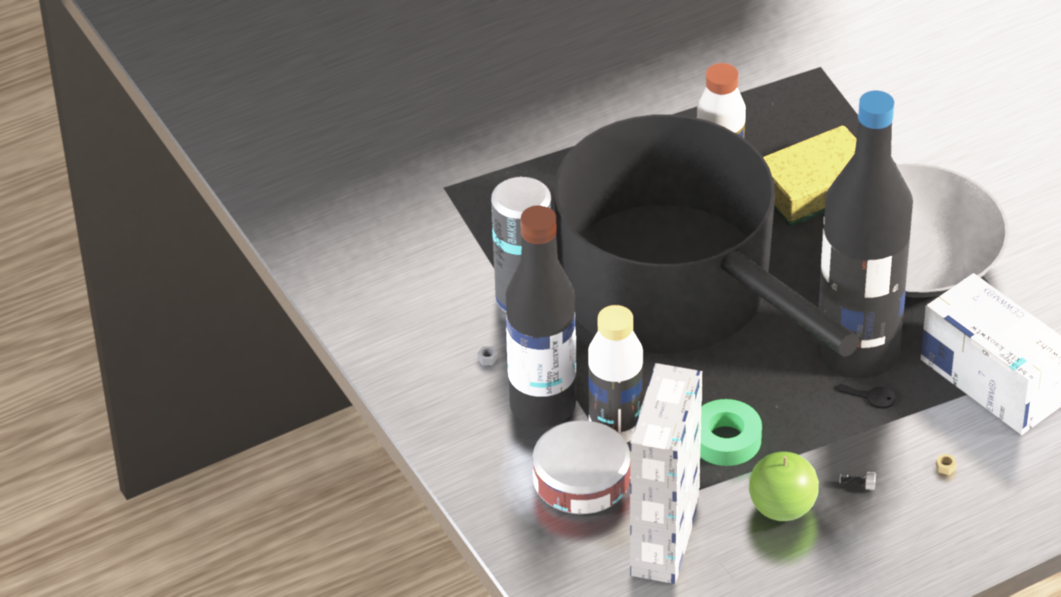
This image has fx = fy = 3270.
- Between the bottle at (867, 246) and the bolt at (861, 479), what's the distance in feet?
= 0.7
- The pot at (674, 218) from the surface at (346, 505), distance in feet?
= 3.2
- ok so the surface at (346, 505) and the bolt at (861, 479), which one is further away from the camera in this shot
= surface at (346, 505)
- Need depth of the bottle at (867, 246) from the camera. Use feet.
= 9.3
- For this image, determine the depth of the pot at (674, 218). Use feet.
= 10.2
